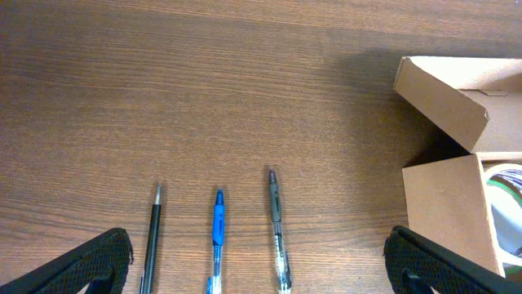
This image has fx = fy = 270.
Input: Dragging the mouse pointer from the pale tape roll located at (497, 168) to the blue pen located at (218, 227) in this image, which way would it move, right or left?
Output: Left.
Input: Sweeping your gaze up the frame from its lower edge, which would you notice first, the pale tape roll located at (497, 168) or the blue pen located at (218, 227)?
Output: The blue pen.
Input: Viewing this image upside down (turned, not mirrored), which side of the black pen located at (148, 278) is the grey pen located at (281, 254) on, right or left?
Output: Left.
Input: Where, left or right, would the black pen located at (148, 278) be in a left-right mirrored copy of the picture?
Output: Right.
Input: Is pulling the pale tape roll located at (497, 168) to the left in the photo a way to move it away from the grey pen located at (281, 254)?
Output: No.
